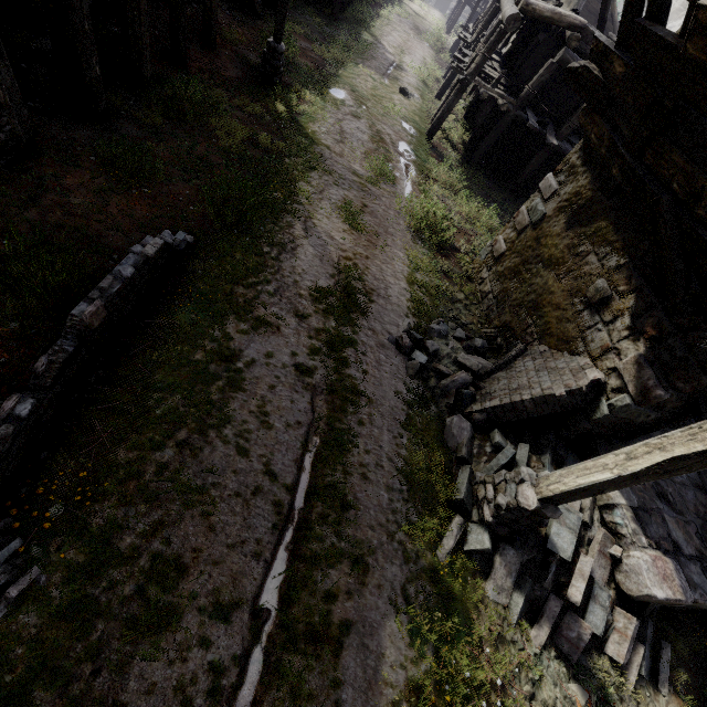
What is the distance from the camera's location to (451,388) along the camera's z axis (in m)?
6.62

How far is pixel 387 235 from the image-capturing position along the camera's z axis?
9508 millimetres

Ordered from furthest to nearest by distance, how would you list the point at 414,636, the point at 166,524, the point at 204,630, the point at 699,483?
the point at 699,483 > the point at 414,636 > the point at 166,524 > the point at 204,630

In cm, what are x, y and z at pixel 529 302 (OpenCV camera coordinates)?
(391, -114, 785)

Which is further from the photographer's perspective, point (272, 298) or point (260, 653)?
point (272, 298)

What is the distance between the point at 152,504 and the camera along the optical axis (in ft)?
12.4

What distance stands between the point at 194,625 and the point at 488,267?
31.5ft

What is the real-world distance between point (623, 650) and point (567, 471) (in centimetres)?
288

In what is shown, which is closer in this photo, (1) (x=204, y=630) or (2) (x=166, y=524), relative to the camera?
(1) (x=204, y=630)

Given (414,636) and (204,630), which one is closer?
(204,630)

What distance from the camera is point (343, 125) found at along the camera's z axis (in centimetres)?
1282

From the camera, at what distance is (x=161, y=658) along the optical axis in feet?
10.1

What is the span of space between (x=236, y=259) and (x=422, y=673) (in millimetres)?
6673

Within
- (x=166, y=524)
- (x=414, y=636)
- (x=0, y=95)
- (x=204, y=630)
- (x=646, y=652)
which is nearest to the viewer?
(x=204, y=630)

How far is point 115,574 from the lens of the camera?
3.33m

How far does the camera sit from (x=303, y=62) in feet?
50.0

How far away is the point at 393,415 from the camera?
19.1ft

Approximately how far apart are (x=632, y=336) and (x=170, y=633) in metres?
7.06

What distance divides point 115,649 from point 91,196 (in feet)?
22.2

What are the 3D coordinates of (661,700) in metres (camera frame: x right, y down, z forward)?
(4.26, 4.81, 4.89)

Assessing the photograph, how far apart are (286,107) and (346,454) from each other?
12240 mm

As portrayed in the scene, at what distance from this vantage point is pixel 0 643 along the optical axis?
286 centimetres

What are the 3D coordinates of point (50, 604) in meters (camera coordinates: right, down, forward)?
(-2.64, 2.19, 3.08)
